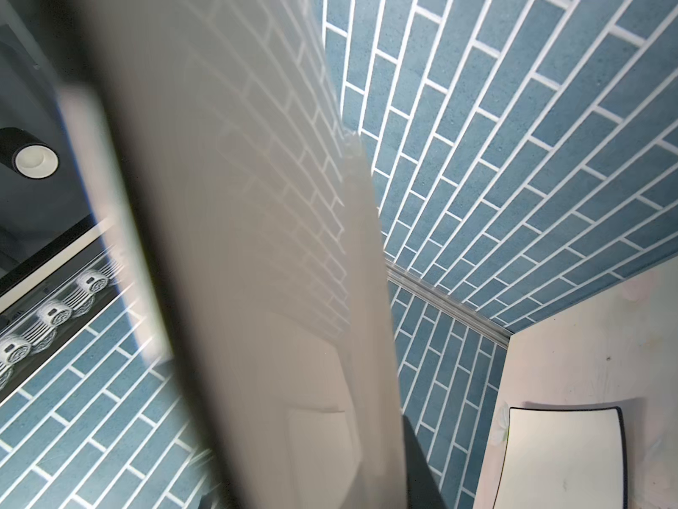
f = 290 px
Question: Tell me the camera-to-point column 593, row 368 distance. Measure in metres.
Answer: 0.388 m.

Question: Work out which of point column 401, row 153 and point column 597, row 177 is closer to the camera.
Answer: Point column 597, row 177.

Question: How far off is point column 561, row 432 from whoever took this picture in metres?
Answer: 0.386 m.

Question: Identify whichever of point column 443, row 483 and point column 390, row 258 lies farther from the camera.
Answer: Point column 390, row 258.

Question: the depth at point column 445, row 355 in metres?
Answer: 0.682 m.

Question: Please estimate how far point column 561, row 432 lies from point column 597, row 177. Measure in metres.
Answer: 0.353 m.

